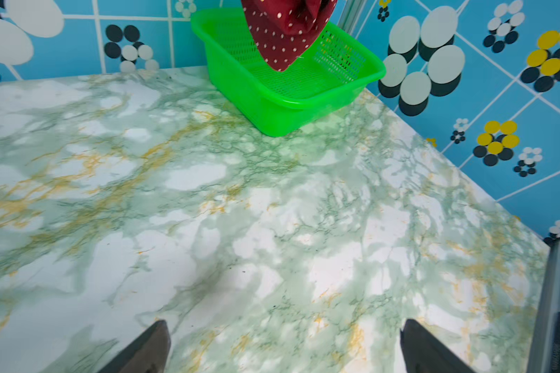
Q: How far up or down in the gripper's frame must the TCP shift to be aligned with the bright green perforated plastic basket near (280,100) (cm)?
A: up: 5.2 cm
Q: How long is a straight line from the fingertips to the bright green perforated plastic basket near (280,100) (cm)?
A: around 32.0 cm
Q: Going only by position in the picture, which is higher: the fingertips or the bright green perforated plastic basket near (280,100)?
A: the bright green perforated plastic basket near (280,100)
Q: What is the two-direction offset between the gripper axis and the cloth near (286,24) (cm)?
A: right: 0.6 cm / up: 12.2 cm
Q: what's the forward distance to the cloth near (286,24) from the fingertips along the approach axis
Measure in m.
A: around 0.184 m
